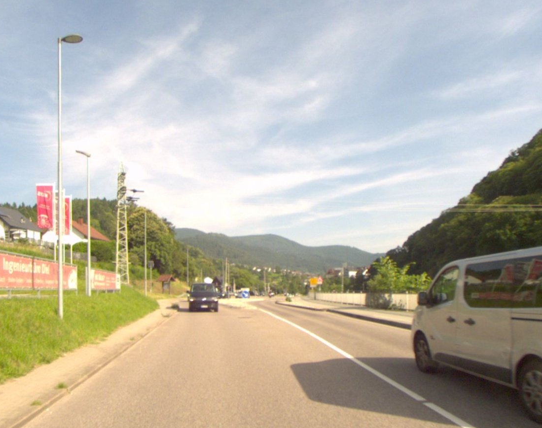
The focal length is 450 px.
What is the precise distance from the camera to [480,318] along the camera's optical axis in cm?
614

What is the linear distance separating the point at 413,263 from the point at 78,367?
24731 millimetres

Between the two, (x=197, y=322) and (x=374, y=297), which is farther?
(x=374, y=297)

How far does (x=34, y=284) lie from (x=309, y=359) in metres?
8.46

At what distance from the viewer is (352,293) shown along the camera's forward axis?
3768cm

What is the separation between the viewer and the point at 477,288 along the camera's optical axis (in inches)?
248

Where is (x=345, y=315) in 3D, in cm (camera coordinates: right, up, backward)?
(422, -598, -2608)

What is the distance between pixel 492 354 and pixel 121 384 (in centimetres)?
582

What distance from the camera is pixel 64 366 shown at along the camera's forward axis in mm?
8522

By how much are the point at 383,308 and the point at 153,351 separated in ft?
70.4

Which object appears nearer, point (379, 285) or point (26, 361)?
point (26, 361)

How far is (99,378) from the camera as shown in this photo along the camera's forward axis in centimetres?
773

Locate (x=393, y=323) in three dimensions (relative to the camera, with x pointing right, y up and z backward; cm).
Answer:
(489, -449, -1830)

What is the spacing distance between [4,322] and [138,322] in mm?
10617

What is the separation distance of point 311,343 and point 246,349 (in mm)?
2127

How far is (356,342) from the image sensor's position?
43.1ft

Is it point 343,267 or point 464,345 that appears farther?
point 343,267

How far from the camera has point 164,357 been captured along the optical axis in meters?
10.3

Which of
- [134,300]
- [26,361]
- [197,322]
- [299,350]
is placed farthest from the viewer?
[134,300]

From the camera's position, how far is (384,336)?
48.8ft

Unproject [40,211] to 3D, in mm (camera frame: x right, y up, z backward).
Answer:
(-16754, 225, -31361)

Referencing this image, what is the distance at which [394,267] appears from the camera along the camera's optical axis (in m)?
29.5

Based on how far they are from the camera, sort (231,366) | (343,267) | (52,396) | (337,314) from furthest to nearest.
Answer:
1. (343,267)
2. (337,314)
3. (231,366)
4. (52,396)
